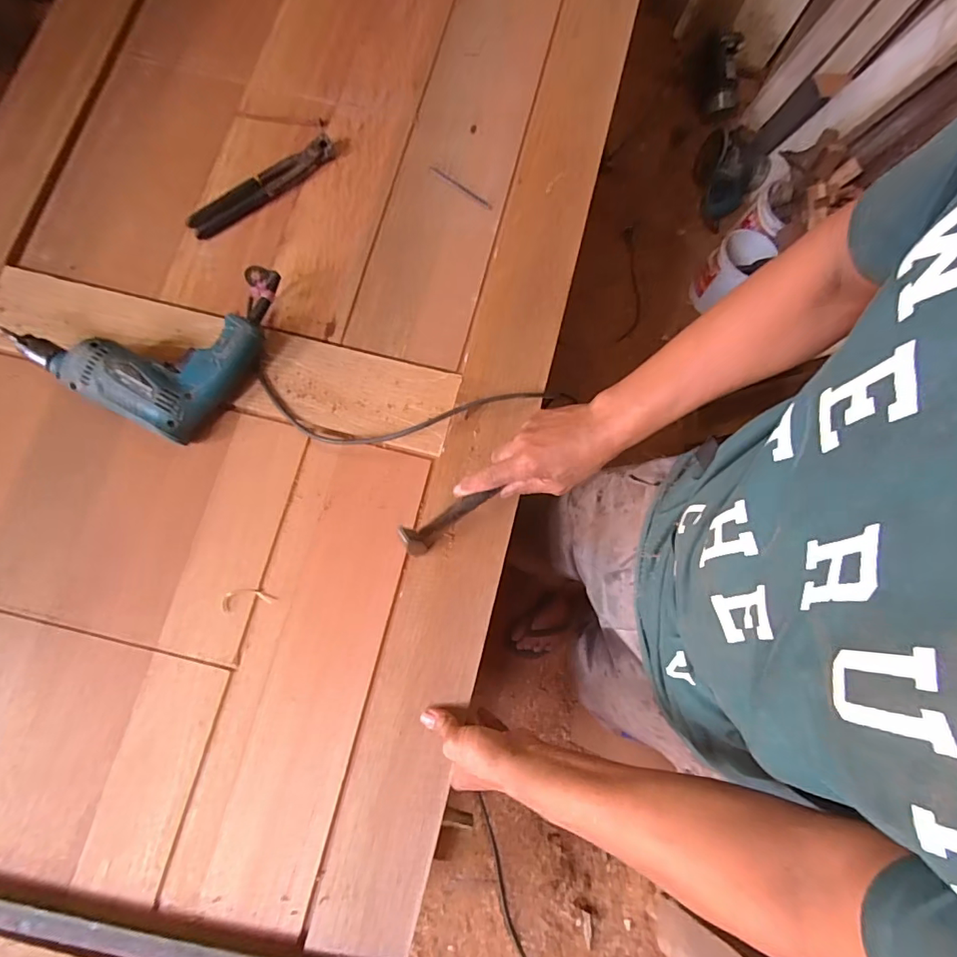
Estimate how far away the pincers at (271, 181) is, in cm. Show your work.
Edge pixels: (192, 232), (337, 143)
Real size ≈ 23.0 cm
Apparent size = √((337 - 192)² + (232 - 143)²) = 170 px
Focal length ≈ 500 px
Distance = focal length · real size / apparent size = 500 · 23.0 / 170 = 67.6 cm
